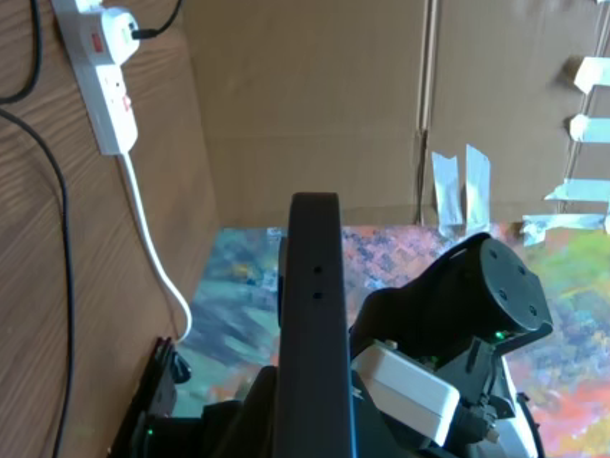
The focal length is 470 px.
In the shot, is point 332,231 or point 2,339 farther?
point 2,339

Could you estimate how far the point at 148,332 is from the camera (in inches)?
25.36

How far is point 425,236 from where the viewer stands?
1.046 metres

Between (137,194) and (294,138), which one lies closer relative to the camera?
(137,194)

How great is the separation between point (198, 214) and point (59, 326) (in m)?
0.455

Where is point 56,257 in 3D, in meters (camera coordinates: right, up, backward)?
(-0.232, -0.027, -0.441)

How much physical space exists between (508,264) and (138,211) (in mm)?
475

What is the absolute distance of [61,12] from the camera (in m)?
0.443

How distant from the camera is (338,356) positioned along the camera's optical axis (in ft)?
0.247

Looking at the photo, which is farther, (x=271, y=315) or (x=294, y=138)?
(x=271, y=315)

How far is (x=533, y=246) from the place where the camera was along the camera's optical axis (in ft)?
3.396

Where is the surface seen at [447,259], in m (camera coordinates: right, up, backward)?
(0.085, -0.018, -0.277)

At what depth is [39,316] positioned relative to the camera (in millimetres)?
413

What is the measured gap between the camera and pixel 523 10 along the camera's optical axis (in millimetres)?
790

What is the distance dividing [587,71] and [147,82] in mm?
764

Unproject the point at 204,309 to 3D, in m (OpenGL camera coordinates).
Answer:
(-0.253, -0.203, -1.188)

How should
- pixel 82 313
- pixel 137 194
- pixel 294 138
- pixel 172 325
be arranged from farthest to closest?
pixel 294 138 > pixel 172 325 > pixel 137 194 > pixel 82 313

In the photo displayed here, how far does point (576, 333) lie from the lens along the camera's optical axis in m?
1.163

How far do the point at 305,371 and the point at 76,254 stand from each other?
1.513 feet

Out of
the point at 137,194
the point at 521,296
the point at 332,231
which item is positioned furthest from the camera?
the point at 137,194

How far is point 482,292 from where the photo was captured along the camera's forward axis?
0.796 ft

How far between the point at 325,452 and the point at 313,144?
0.895 m

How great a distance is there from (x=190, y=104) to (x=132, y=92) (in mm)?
243
